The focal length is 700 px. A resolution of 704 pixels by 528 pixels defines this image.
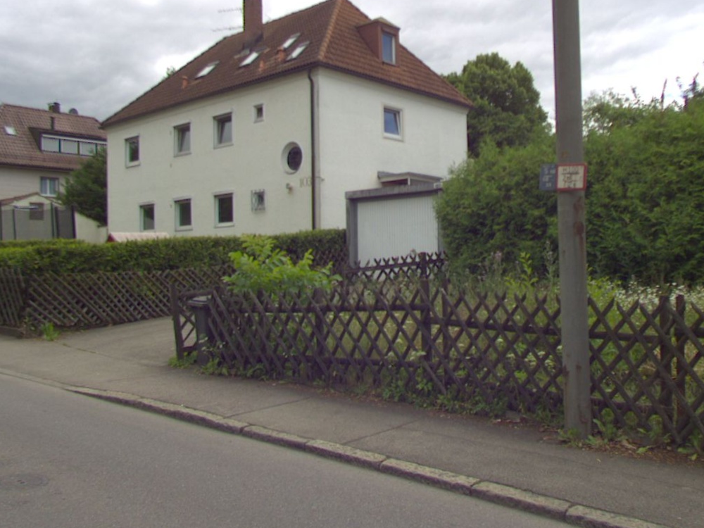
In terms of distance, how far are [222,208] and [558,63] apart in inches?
893

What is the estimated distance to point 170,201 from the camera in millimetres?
27659

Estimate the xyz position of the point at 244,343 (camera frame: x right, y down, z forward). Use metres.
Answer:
(-1.26, 0.91, 8.37)

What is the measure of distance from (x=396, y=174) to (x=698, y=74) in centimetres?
1083

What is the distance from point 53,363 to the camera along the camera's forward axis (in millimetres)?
10284

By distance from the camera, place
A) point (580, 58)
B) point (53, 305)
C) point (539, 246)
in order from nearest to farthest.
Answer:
point (580, 58)
point (539, 246)
point (53, 305)

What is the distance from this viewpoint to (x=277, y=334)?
7859 millimetres

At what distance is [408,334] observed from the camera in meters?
6.67

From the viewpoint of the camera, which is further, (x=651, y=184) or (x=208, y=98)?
(x=208, y=98)

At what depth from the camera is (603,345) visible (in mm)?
5335

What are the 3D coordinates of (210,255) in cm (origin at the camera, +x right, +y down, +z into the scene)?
(-320, -18, 1596)

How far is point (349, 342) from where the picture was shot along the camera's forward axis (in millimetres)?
7609

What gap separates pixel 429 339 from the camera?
661 centimetres

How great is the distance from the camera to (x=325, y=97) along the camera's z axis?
22.3m

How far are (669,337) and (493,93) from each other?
152 ft

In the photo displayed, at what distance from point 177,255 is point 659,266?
32.7 feet

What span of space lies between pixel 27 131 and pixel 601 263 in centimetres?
4430

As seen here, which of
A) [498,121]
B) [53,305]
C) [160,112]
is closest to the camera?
[53,305]

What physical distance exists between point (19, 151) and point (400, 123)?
29.1 m

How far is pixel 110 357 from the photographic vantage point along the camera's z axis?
10479 mm

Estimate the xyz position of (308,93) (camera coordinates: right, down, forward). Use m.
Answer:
(-1.39, -5.31, 22.28)

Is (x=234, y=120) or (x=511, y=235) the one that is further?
(x=234, y=120)
